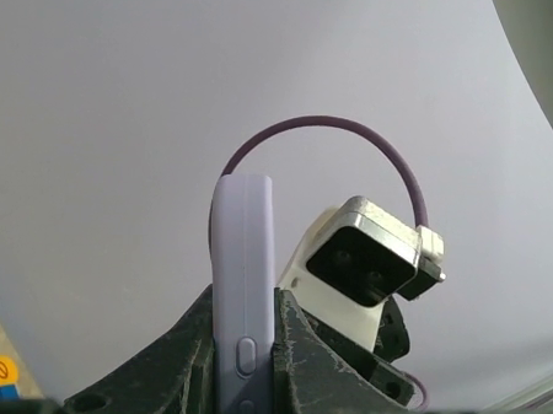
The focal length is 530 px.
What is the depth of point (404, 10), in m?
0.813
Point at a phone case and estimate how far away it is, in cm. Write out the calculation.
Position in the image: (242, 267)
Edges: (213, 336), (274, 336)
Span in pixels = 274 - 213 = 61 px
True span ≈ 1.2 cm
Distance from the camera = focal length × true span / span in pixels = 530 × 1.2 / 61 = 10.4 cm
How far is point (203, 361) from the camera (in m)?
0.093
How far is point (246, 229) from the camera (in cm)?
11.0
